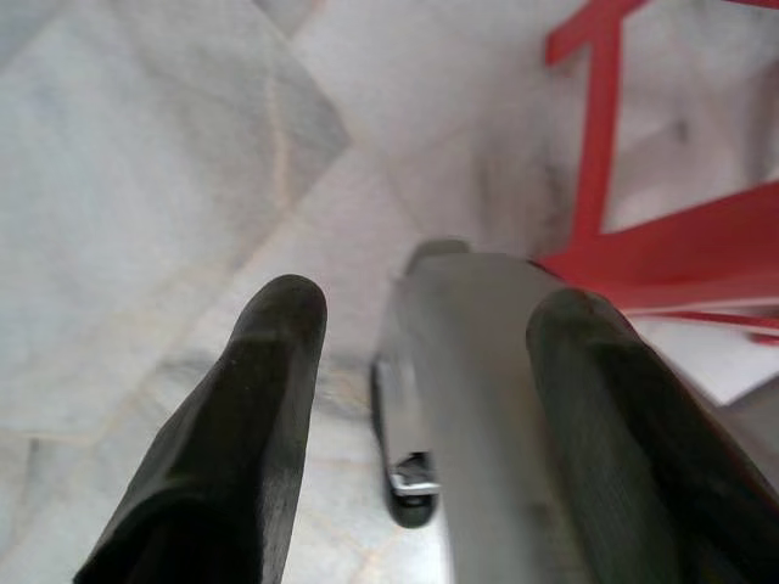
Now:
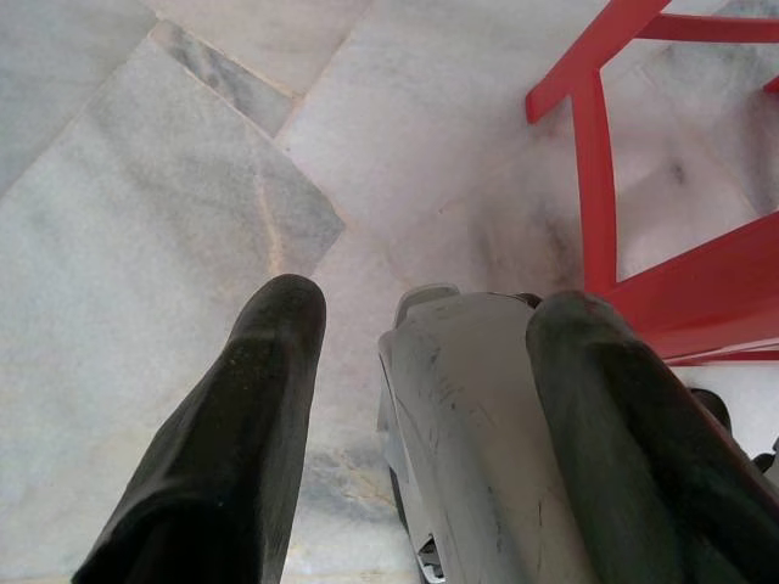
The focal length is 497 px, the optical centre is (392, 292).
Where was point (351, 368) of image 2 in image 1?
[343, 279]
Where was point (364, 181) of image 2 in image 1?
[375, 99]
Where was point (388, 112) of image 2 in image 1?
[408, 29]
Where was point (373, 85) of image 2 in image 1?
out of view
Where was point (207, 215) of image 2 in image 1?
[216, 113]
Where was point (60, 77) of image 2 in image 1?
out of view
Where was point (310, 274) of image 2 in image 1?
[313, 186]
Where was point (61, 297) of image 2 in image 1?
[66, 177]
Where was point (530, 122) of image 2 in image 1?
[547, 62]
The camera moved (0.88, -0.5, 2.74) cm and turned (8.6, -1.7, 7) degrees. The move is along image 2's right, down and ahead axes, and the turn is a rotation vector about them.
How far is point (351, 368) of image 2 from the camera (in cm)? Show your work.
Match in image 1: (343, 279)
Lens distortion: small
Without the rotation = (343, 279) rotated by (-8.6, 1.7, -7) degrees = (361, 359)
Parallax in x = 361 − 351 = 10 px
Pixels from centre = 361 − 392 = -31 px
Depth = (focal length × move right − pixels from centre × move ahead) ÷ parallax = (497 × 0.88 − (-31) × 2.74) ÷ 10 = (437.36 − (-84.94)) ÷ 10 = 522.3 ÷ 10 = 52.2 cm
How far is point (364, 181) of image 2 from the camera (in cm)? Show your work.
Match in image 1: (375, 99)
Lens distortion: small
Without the rotation = (375, 99) rotated by (-8.6, 1.7, -7) degrees = (372, 183)
Parallax in x = 372 − 364 = 8 px, too small to triangulate
Depth ≈ 56.4 cm
